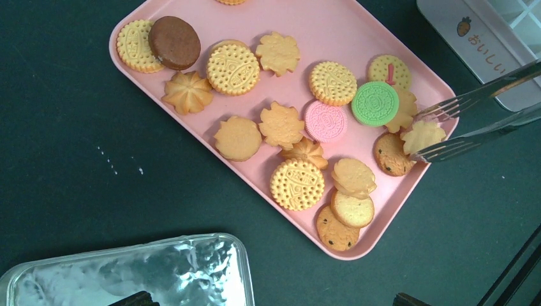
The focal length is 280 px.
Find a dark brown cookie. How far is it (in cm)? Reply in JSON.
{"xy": [173, 38], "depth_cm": 23.6}
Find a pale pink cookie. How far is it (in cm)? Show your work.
Pixel: (325, 118)
Endpoints: (304, 117), (347, 129)
Apparent size = sqrt((347 - 304)**2 + (129 - 117)**2) = 45 px
Real size ~ 4.3 cm
Distance = focal length * real size / apparent size = 280 * 4.3 / 45 = 26.8 cm
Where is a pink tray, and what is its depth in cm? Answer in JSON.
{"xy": [339, 33], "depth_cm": 29.3}
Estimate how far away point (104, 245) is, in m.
0.227
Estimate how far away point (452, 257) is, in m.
0.276
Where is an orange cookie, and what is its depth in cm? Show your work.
Pixel: (281, 125)
Endpoints: (261, 119), (300, 132)
Apparent size = sqrt((300 - 261)**2 + (132 - 119)**2) = 41 px
Real size ~ 3.8 cm
Distance = focal length * real size / apparent size = 280 * 3.8 / 41 = 26.0 cm
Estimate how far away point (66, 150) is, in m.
0.233
